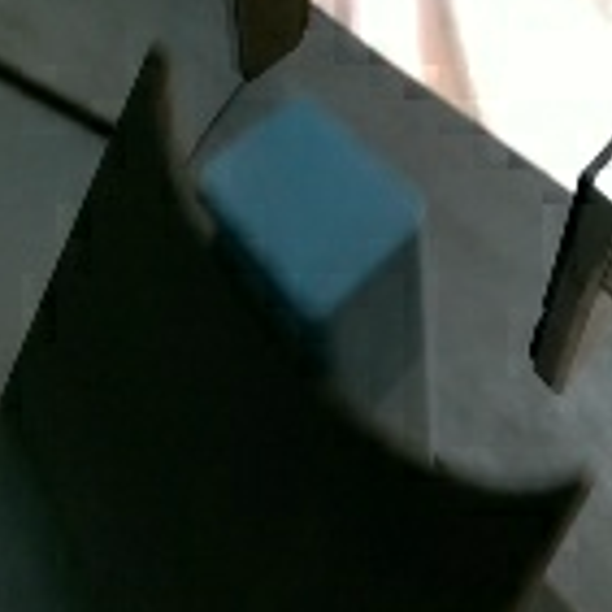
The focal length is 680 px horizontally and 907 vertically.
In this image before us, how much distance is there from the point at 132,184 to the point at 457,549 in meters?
0.096

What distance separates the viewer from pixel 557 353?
13.1 centimetres

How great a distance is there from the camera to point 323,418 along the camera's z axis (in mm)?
115

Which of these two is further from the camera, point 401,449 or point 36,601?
point 36,601

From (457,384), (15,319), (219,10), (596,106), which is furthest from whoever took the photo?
(596,106)

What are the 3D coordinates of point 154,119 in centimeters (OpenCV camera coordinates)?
(-3.4, -3.1, 15.5)

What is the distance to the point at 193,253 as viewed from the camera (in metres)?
0.140

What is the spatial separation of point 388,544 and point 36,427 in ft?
0.314

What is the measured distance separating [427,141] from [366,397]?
1.291 ft

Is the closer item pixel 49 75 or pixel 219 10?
pixel 49 75

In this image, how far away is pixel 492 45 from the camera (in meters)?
0.639

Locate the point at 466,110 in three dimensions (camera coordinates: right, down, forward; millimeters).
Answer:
(153, -139, 636)

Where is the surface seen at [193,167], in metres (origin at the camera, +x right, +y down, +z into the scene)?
(-0.080, -0.075, 0.499)

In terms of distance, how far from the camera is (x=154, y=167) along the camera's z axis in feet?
0.498

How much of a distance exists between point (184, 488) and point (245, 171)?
0.047m

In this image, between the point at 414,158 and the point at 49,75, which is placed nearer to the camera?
the point at 49,75

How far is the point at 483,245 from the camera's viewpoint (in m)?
0.433

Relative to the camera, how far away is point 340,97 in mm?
539

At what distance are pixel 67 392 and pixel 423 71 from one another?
22.51 inches

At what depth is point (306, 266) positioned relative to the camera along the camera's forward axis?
0.119 m

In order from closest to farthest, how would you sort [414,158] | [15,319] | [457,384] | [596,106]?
1. [15,319]
2. [457,384]
3. [414,158]
4. [596,106]

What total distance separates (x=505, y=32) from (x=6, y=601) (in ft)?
2.004

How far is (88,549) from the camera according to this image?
146 mm
